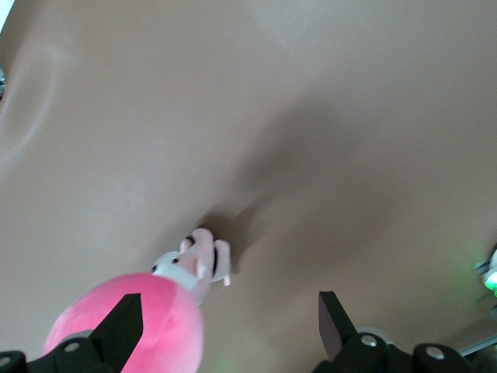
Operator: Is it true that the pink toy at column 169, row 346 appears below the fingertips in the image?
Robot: yes
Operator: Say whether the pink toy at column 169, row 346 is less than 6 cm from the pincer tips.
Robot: no
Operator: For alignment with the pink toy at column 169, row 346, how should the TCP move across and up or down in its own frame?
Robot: 5.9 cm left; 8.9 cm down
